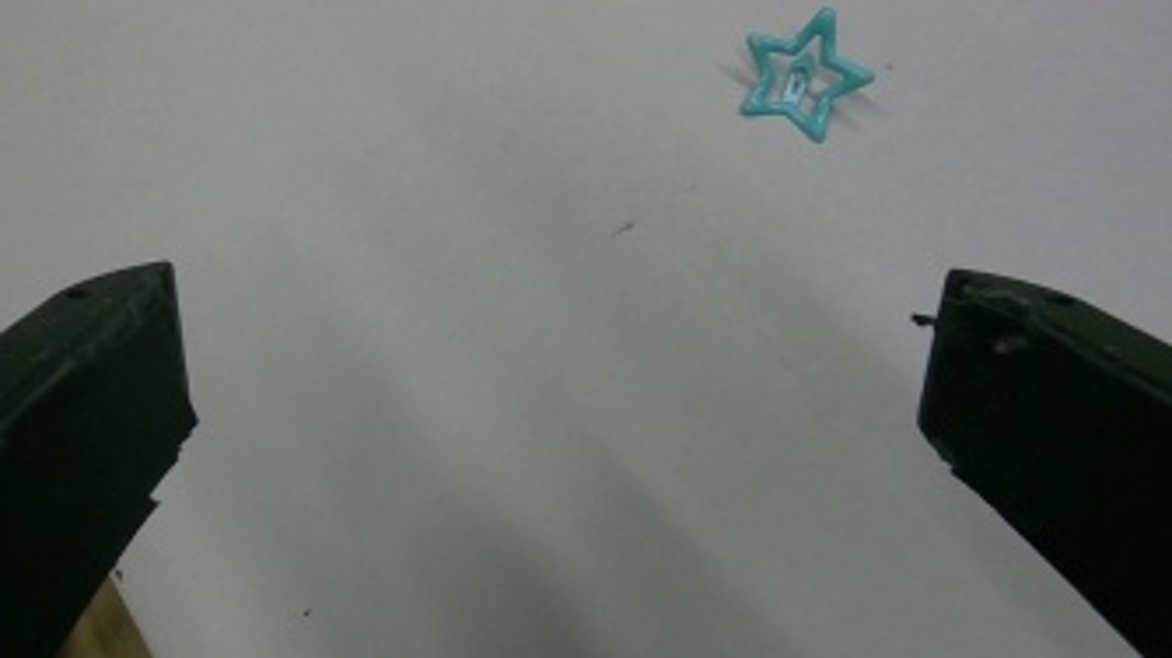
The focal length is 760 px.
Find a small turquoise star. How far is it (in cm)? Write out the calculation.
Position in the image: (851, 78)
Endpoints: (765, 113), (834, 30)
Size in pixels = sqrt((834 - 765)**2 + (113 - 30)**2) = 108 px
True size ~ 2.5 cm
Distance from the camera = focal length * true size / size in pixels = 760 * 2.5 / 108 = 17.6 cm
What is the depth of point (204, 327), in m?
0.16
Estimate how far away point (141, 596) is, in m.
0.14
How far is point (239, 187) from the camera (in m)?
0.18
